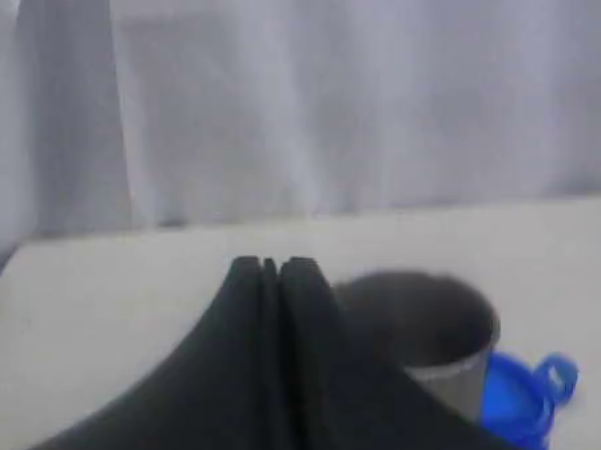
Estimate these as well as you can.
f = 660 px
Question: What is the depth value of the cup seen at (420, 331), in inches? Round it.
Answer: 15 in

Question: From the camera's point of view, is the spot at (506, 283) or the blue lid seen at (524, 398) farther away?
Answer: The spot at (506, 283)

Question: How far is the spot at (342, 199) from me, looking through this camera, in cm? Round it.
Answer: 72 cm

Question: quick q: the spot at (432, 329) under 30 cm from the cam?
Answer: No

